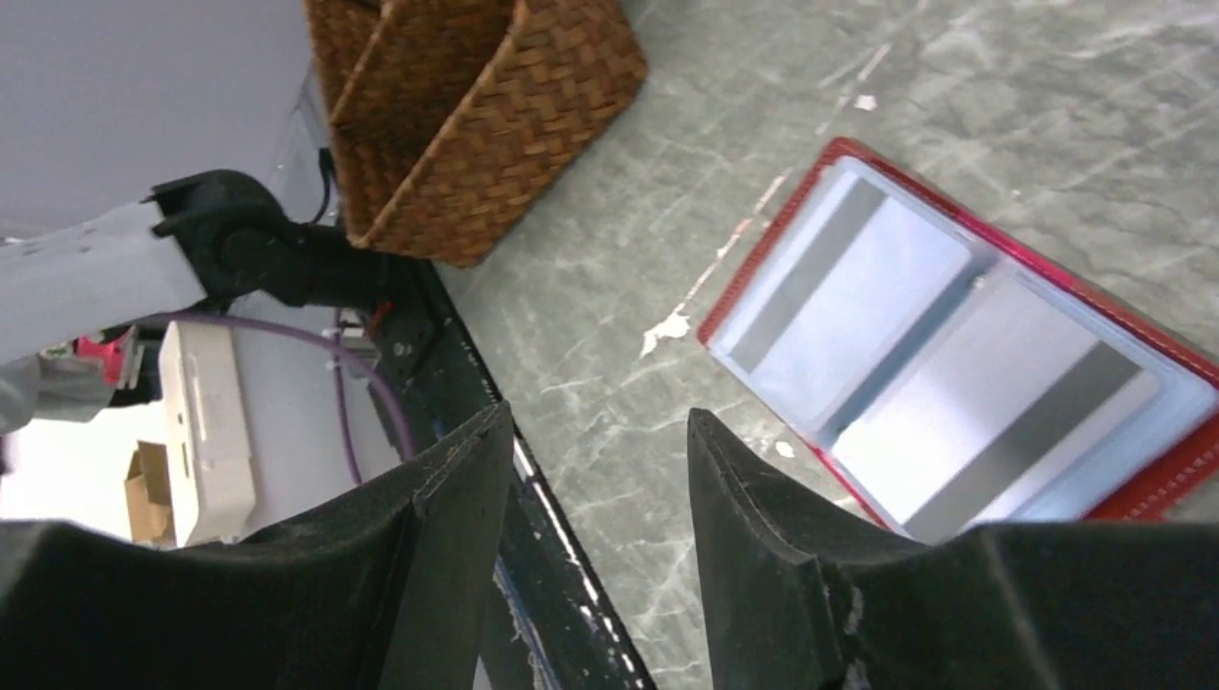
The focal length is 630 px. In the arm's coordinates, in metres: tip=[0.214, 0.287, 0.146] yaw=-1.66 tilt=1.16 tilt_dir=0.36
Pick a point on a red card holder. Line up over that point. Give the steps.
Red card holder: at (1170, 477)
Spot straight below the gripper: (829, 415)
Gap right in the image: about 0.096 m
Gap up in the image: about -0.017 m
Image right, in the arm's axes = (cos(yaw), sin(yaw)) = (cos(-1.66), sin(-1.66)) = (-0.089, -0.996)
Image up, in the arm's axes = (-sin(yaw), cos(yaw)) = (0.996, -0.089)
Move = gap right * image right + gap up * image up = 0.096 * (-0.089, -0.996) + (-0.017) * (0.996, -0.089) = (-0.025, -0.094) m
Target = tip + move = (0.214, 0.287) + (-0.025, -0.094) = (0.189, 0.193) m
Distance to move = sqrt((-0.025)^2 + (-0.094)^2) = 0.097 m
Lined up before the move (within 0.02 m)? 0.097 >= 0.02, so no
